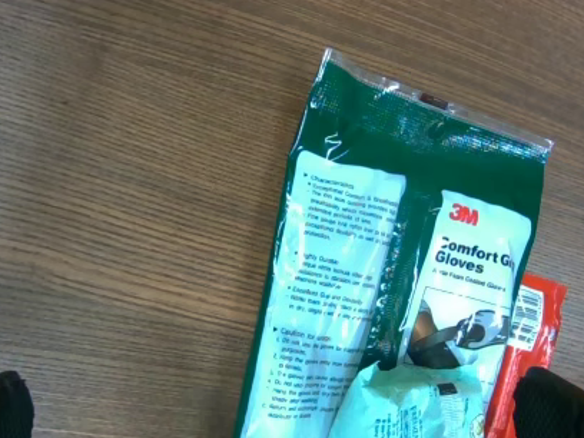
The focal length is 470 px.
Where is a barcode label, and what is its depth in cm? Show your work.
Location: (528, 302)
Edges: (521, 348), (532, 290)
Apparent span = sqrt((532 - 521)**2 + (348 - 290)**2) = 59 px
Real span ~ 3.0 cm
Distance from the camera = focal length * real span / apparent span = 470 * 3.0 / 59 = 23.9 cm
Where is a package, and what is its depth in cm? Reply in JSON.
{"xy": [408, 168], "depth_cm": 21.3}
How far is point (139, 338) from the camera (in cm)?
19.6
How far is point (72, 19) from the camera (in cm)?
18.6
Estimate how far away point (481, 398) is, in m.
0.21
